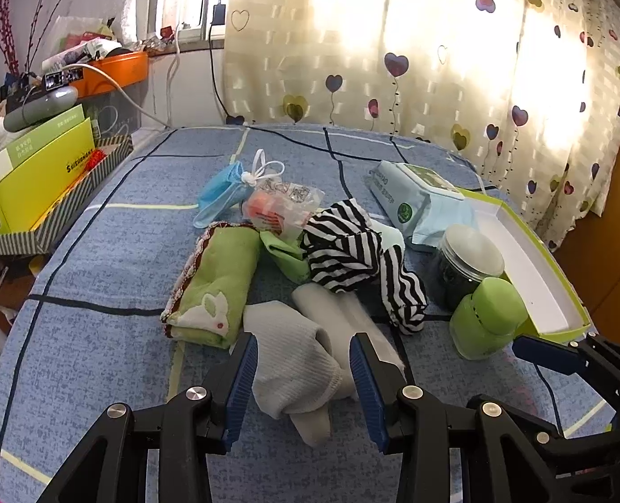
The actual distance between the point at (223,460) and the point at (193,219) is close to 24.8 cm.
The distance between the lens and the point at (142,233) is 26.2 cm.
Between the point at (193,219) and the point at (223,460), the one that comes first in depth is the point at (223,460).
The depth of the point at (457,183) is 51.5 cm.
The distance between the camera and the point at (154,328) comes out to 18.3 cm.
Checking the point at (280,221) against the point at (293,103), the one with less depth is the point at (280,221).
